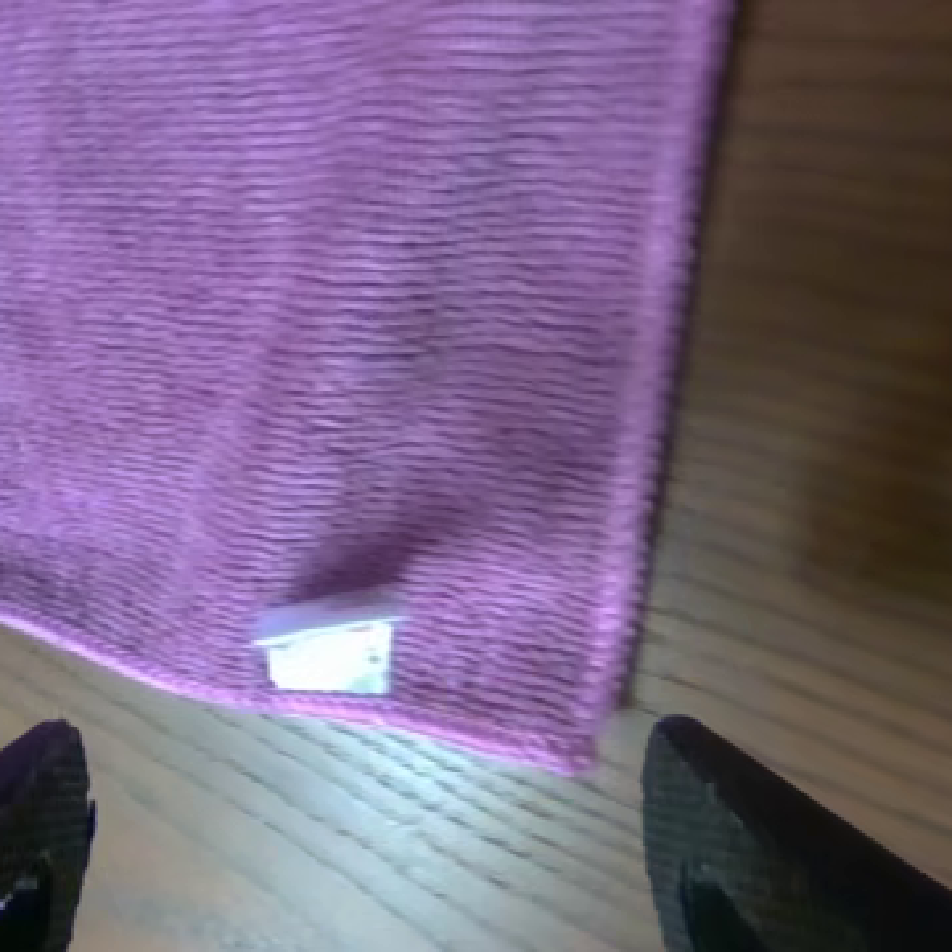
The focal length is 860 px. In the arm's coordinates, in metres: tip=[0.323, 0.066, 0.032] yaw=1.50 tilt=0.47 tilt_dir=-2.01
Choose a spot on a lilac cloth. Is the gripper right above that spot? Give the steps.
Lilac cloth: pixel (93, 318)
Spot straight below the gripper: (474, 632)
Offset right in the image ~ -0.070 m
Offset up in the image ~ 0.044 m
Image right, in the arm's axes = (cos(yaw), sin(yaw)) = (cos(1.50), sin(1.50)) = (0.071, 0.997)
Image up, in the arm's axes = (-sin(yaw), cos(yaw)) = (-0.997, 0.071)
Move = offset right * image right + offset up * image up = -0.070 * (0.071, 0.997) + 0.044 * (-0.997, 0.071) = (-0.049, -0.067) m
Target = tip + move = (0.323, 0.066) + (-0.049, -0.067) = (0.274, -0.001) m
Distance to move = sqrt((-0.049)**2 + (-0.067)**2) = 0.083 m
Lined up (within 0.02 m)? 0.083 >= 0.02, so no
